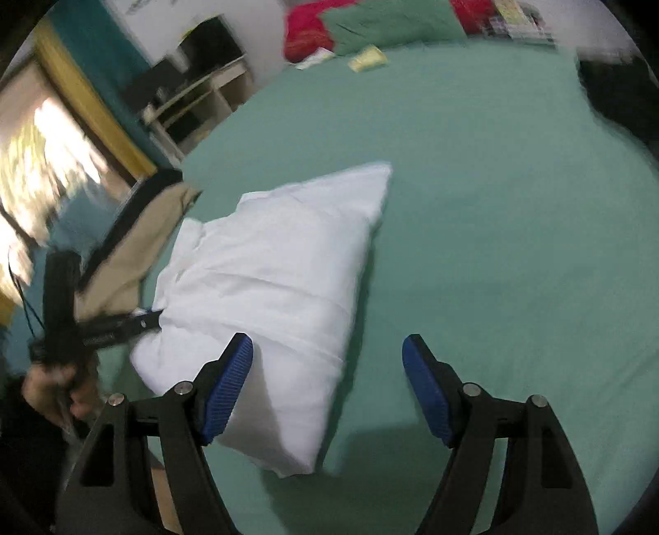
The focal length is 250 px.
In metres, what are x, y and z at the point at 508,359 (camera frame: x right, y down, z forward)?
(0.091, 0.044, 0.099)

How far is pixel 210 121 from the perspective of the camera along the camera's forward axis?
1.53 meters

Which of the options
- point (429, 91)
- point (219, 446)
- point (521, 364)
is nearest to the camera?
point (521, 364)

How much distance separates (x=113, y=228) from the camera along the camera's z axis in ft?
1.11

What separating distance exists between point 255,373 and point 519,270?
159 mm

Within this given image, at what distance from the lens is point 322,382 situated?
11.2 centimetres

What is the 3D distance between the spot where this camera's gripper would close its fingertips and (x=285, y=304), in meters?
0.03

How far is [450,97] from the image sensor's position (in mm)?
263

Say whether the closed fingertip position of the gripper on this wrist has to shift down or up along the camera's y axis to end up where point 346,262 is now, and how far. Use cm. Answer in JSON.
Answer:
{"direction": "up", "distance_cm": 4.2}

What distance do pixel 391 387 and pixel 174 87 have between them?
209.7 centimetres

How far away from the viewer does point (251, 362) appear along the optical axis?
0.11 m

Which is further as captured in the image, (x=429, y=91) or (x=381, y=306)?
(x=429, y=91)

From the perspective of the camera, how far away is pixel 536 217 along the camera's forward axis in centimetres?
13.0

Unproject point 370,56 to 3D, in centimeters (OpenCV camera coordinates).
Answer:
(11.9, -61.7, 51.8)

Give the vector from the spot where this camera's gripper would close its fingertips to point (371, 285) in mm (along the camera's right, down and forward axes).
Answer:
(25, -29, 28)

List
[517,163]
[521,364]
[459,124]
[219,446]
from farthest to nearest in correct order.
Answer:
1. [459,124]
2. [517,163]
3. [219,446]
4. [521,364]

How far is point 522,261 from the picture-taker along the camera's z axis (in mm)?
121

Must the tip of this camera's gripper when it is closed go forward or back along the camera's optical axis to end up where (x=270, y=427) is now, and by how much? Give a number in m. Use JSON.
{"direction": "back", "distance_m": 0.026}

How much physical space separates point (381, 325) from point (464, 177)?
13.9 cm

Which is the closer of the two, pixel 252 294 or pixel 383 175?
pixel 252 294

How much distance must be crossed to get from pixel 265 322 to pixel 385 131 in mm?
255

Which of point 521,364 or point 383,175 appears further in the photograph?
point 383,175

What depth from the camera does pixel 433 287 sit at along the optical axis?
0.457ft

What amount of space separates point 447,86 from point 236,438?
48.9 cm

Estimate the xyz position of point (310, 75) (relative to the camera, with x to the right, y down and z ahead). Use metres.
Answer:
(-0.063, -0.690, 0.682)

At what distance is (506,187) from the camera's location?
0.503 feet

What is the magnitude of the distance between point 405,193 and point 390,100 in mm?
241
